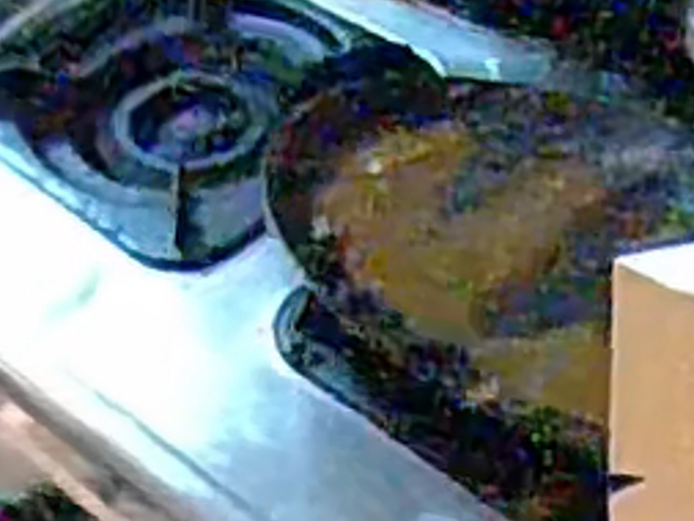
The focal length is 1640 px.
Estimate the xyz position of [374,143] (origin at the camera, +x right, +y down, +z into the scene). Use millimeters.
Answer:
(11, -49, 706)

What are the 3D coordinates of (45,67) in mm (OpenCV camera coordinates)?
(-147, -95, 797)

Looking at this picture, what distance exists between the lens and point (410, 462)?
60.7cm

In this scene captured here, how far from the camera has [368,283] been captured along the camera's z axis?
0.64 metres

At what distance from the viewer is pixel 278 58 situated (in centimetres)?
78.4

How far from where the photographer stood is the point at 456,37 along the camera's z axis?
2.599ft

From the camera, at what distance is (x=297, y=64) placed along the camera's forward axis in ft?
2.55

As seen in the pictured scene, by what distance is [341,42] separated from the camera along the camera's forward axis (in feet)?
2.57

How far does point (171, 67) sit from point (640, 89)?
0.22 m

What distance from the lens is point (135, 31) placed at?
2.674 feet

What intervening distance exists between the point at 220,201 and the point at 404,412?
0.14 m

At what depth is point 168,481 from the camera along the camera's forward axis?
62.1 centimetres

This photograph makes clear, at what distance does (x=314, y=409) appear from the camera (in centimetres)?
62.6

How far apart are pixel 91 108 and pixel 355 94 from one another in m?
0.13

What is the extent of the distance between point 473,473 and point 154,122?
264 millimetres

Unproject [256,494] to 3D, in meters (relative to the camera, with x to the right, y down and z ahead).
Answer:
(-0.034, 0.088, 0.611)
